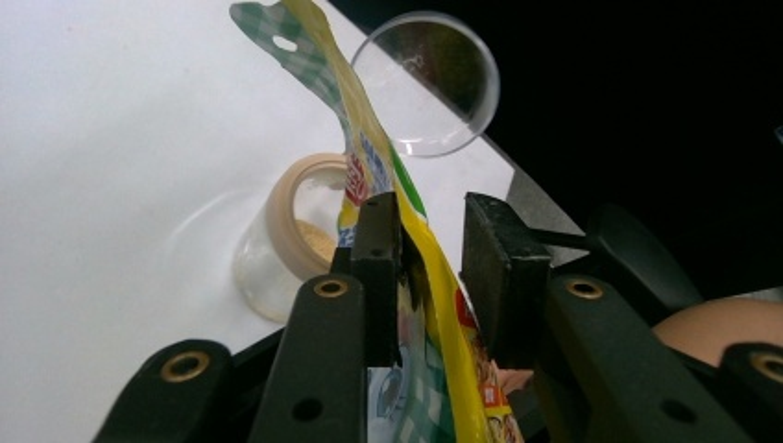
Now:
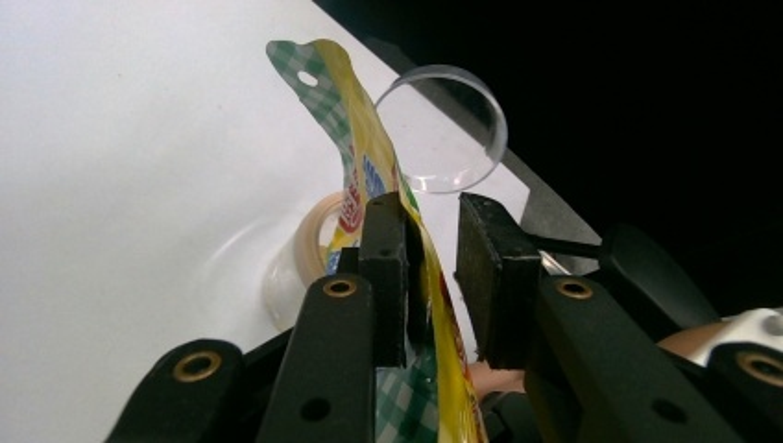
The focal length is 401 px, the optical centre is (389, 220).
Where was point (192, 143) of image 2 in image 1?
[156, 107]
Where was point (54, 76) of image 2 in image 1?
out of view
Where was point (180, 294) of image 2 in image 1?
[139, 268]
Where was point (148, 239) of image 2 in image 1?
[103, 208]
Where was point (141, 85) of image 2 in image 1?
[97, 42]
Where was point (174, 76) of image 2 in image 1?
[135, 35]
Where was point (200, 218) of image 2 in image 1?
[163, 188]
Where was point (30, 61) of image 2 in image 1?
out of view
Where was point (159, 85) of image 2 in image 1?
[118, 44]
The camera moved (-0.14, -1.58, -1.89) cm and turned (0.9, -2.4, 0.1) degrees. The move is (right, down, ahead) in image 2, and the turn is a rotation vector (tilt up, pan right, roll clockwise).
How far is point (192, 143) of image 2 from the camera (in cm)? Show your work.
In image 1: (156, 107)
Lens distortion: small
Corrected for the turn = (156, 107) rotated by (-0.9, 2.4, -0.1) degrees = (179, 117)
Disparity in y = 117 − 143 = -26 px
Pixels from centre = 117 − 220 = -103 px
Depth = (focal length × move down − pixels from centre × move ahead) ÷ disparity = (401 × (-1.58) − (-103) × (-1.89)) ÷ (-26) = (-633.58 − 194.67) ÷ (-26) = -828.25 ÷ (-26) = 31.9 cm
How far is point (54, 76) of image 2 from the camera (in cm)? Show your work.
In image 1: out of view, so can't triangulate
Depth ≈ 28.1 cm
